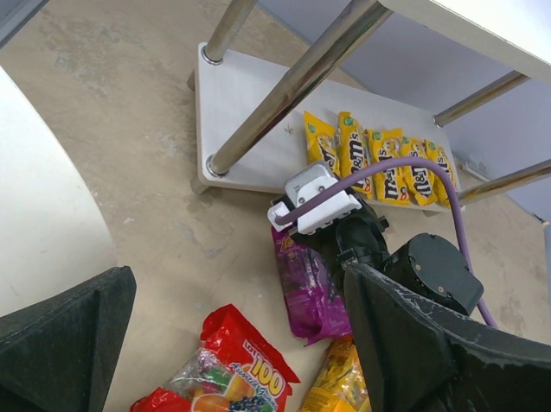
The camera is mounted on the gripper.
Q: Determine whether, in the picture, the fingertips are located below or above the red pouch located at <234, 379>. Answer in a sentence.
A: In the picture, the fingertips are above the red pouch located at <234, 379>.
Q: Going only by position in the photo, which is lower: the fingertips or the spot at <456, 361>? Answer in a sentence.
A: In the photo, the spot at <456, 361> appears lower than the fingertips.
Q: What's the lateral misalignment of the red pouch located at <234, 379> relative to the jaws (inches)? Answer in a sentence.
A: Measured sideways from the fingers, the position of the red pouch located at <234, 379> is 0.6 inches left.
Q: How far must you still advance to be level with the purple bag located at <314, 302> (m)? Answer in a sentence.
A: The approach-axis offset between the TCP and the purple bag located at <314, 302> is 0.142 metres.
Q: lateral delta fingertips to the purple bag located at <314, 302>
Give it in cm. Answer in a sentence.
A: Measured left/right from the fingertips, the purple bag located at <314, 302> sits 7.5 centimetres right.
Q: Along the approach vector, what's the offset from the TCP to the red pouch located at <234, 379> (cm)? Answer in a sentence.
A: The red pouch located at <234, 379> lies ahead of the gripper tips, along the gripper axis, by 3.8 centimetres.
